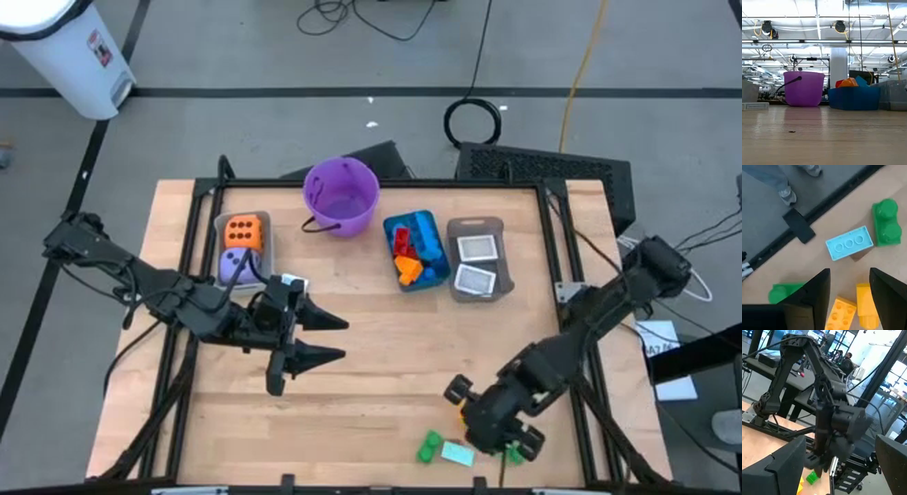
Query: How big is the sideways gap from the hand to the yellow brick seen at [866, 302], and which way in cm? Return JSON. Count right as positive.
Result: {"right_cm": 3}
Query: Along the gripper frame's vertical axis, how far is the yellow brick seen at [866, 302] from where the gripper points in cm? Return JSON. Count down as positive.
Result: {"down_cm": 7}
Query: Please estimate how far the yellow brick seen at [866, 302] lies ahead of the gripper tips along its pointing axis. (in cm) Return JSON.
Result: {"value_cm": 6}
